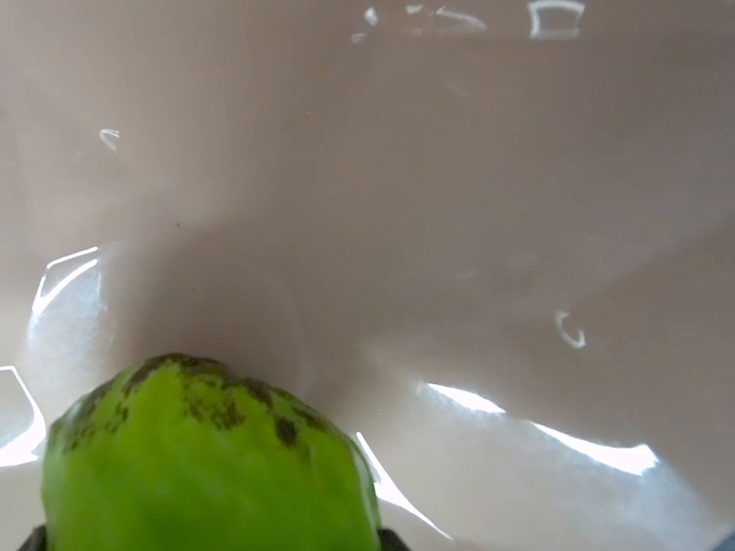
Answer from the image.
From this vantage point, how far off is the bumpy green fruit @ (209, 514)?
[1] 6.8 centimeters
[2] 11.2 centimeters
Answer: 1
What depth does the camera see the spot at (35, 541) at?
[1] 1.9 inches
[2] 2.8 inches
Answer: 2
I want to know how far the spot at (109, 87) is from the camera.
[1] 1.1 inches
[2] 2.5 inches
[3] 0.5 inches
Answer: 2
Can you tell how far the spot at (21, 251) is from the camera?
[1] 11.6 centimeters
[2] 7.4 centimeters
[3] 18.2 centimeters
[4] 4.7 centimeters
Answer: 2
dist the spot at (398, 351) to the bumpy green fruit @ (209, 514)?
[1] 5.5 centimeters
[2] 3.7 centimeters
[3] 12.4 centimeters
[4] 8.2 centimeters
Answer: 1
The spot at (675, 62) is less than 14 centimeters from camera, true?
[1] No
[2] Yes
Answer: 2
